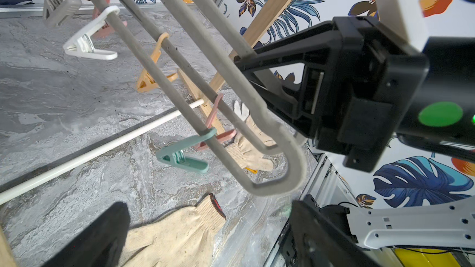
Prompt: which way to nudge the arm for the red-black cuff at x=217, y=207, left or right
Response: right

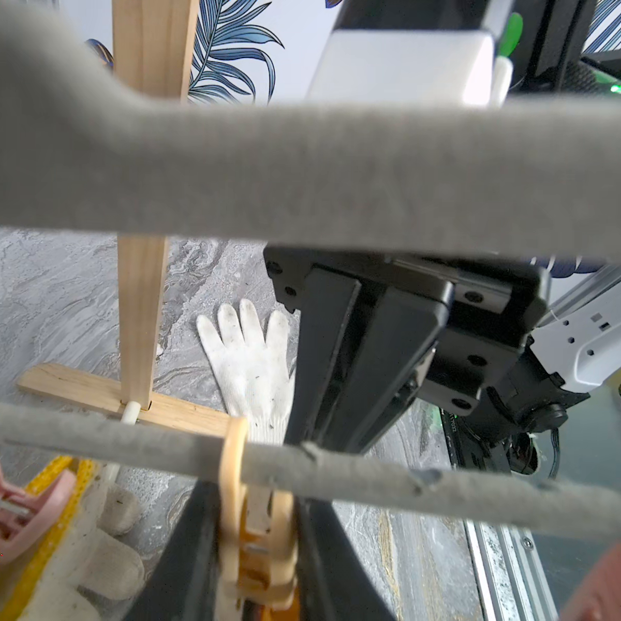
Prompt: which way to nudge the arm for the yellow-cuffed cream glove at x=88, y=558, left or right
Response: left

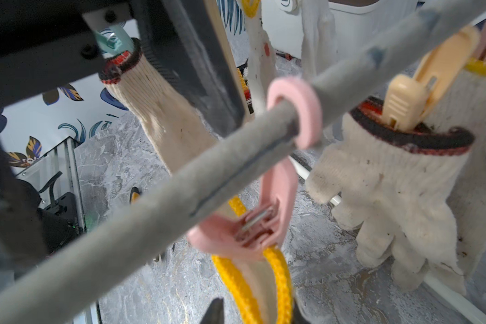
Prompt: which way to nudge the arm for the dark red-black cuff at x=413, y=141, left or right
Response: right

